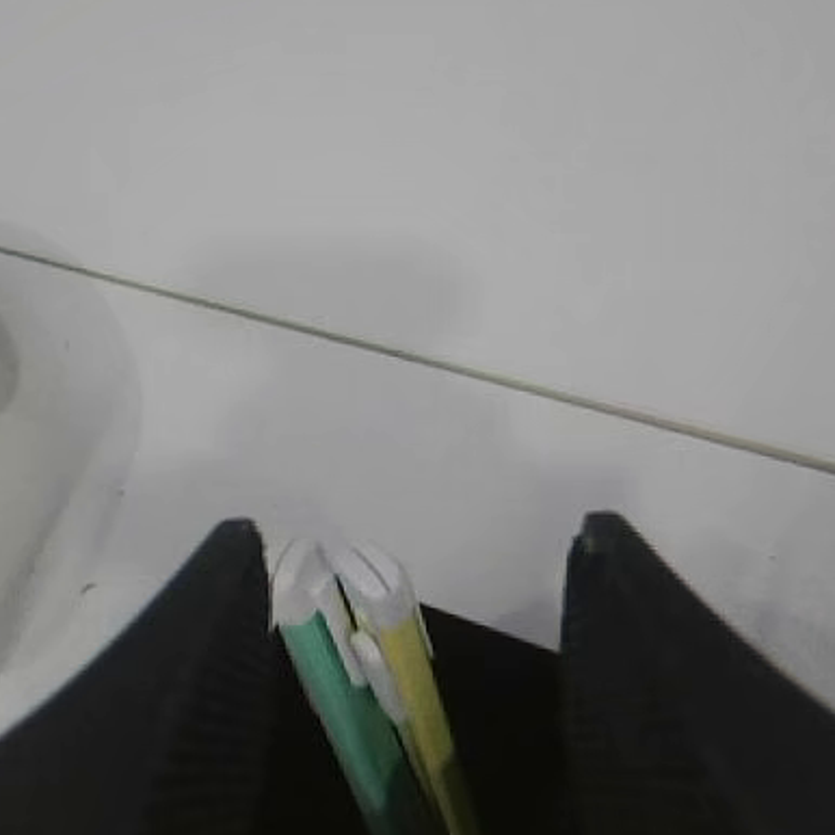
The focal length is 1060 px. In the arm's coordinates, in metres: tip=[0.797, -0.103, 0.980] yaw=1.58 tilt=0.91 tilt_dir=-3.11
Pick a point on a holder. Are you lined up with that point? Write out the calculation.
Holder: at (511, 732)
Spot straight below the gripper: (415, 691)
Offset right in the picture ≈ 0.019 m
Offset up in the picture ≈ -0.007 m
Picture right, in the arm's axes = (cos(yaw), sin(yaw)) = (cos(1.58), sin(1.58)) = (-0.009, 1.000)
Picture up, in the arm's axes = (-sin(yaw), cos(yaw)) = (-1.000, -0.009)
Move = offset right · picture right + offset up · picture up = 0.019 · (-0.009, 1.000) + (-0.007) · (-1.000, -0.009) = (0.007, 0.019) m
Goal = tip + move = (0.797, -0.103) + (0.007, 0.019) = (0.804, -0.084) m
Distance to move = √(0.007² + 0.019²) = 0.02025 m
Lined up (within 0.02 m)? 0.02025 ≥ 0.02, so no
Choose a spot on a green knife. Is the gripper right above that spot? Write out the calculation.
Green knife: at (342, 712)
Spot straight below the gripper: (415, 691)
Offset right in the picture ≈ -0.015 m
Offset up in the picture ≈ -0.003 m
Picture right, in the arm's axes = (cos(yaw), sin(yaw)) = (cos(1.58), sin(1.58)) = (-0.009, 1.000)
Picture up, in the arm's axes = (-sin(yaw), cos(yaw)) = (-1.000, -0.009)
Move = offset right · picture right + offset up · picture up = -0.015 · (-0.009, 1.000) + (-0.003) · (-1.000, -0.009) = (0.003, -0.015) m
Goal = tip + move = (0.797, -0.103) + (0.003, -0.015) = (0.800, -0.118) m
Distance to move = √(0.003² + (-0.015)²) = 0.015 m
Lined up (within 0.02 m)? 0.015 < 0.02, so yes
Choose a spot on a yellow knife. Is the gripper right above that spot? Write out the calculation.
Yellow knife: at (420, 712)
Spot straight below the gripper: (415, 691)
Offset right in the picture ≈ 0.001 m
Offset up in the picture ≈ -0.003 m
Picture right, in the arm's axes = (cos(yaw), sin(yaw)) = (cos(1.58), sin(1.58)) = (-0.009, 1.000)
Picture up, in the arm's axes = (-sin(yaw), cos(yaw)) = (-1.000, -0.009)
Move = offset right · picture right + offset up · picture up = 0.001 · (-0.009, 1.000) + (-0.003) · (-1.000, -0.009) = (0.003, 0.001) m
Goal = tip + move = (0.797, -0.103) + (0.003, 0.001) = (0.800, -0.102) m
Distance to move = √(0.003² + 0.001²) = 0.003 m
Lined up (within 0.02 m)? 0.003 < 0.02, so yes
